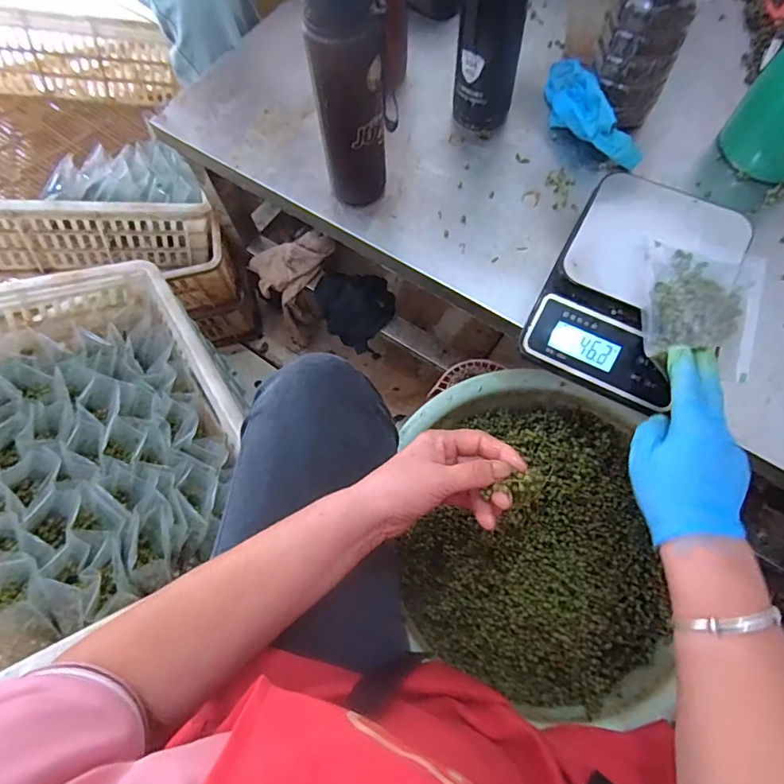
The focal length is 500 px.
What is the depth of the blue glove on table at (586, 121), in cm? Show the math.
Endpoints: (561, 58), (628, 171)
Real size ≈ 14.9 cm
Size in pixels = √((628 - 561)² + (171 - 58)²) = 131 px
Depth = focal length × real size / size in pixels = 500 × 14.9 / 131 = 56.9 cm
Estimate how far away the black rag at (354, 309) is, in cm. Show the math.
Endpoints: (357, 274), (357, 354)
Real size ≈ 12.9 cm
Size in pixels = 354 - 274 = 80 px
Depth = focal length × real size / size in pixels = 500 × 12.9 / 80 = 80.6 cm
